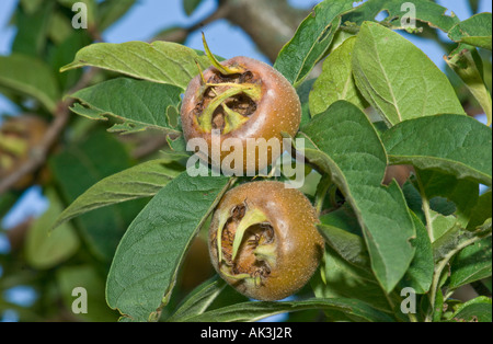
Range to the medlar fruit located at (240, 110)? Answer in m. Leave out the unit. 0.308
How much distance separates the camera from the stem located at (440, 271)? Answer in m. Leave out the unit. 0.317
How far is the medlar fruit located at (240, 110) to the green leaf located at (290, 307)? Answer in m. Leave out the unit. 0.073
Is the fruit calyx located at (226, 96) more distant from the camera than 0.7 m? True or false? False
The green leaf located at (290, 307) is how far from the camera? Answer in m. Leave out the unit. 0.322
camera distance: the spot at (155, 261) less than the spot at (391, 248)? True or false? False
From the camera, how far is the spot at (161, 213)? Answer in m. Leave out the unit. 0.314
